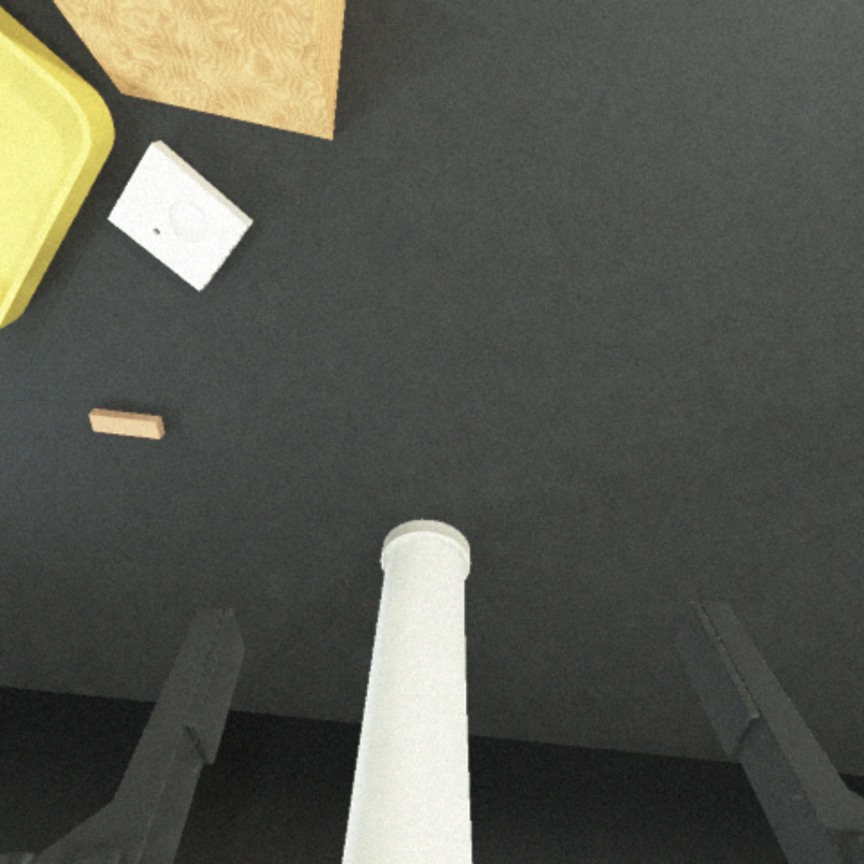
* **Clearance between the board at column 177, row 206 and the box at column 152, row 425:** 0.140 meters
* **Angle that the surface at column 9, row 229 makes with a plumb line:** 90 deg
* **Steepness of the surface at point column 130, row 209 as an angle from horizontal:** 0 deg
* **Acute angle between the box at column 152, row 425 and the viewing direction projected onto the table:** 87 deg
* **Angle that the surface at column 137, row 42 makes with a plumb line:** 37 deg
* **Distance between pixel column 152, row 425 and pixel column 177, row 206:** 0.197 meters
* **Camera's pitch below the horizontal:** 56 deg
